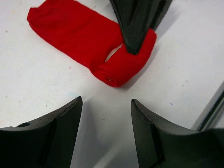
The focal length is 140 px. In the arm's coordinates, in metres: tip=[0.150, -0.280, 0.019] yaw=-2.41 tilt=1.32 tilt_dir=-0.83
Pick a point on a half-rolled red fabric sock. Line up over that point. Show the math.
Half-rolled red fabric sock: at (77, 33)
Going straight down, the gripper lands at: (106, 104)
Error right in the image ≈ -0.047 m
Error up in the image ≈ 0.105 m
Image right, in the arm's axes = (cos(yaw), sin(yaw)) = (cos(-2.41), sin(-2.41)) = (-0.744, -0.668)
Image up, in the arm's axes = (-sin(yaw), cos(yaw)) = (0.668, -0.744)
Move = error right × image right + error up × image up = -0.047 × (-0.744, -0.668) + 0.105 × (0.668, -0.744) = (0.105, -0.047) m
Target = tip + move = (0.150, -0.280) + (0.105, -0.047) = (0.255, -0.327) m
Length of the move = √(0.105² + (-0.047)²) = 0.115 m
Lined up before moving (within 0.02 m)? 0.115 ≥ 0.02, so no
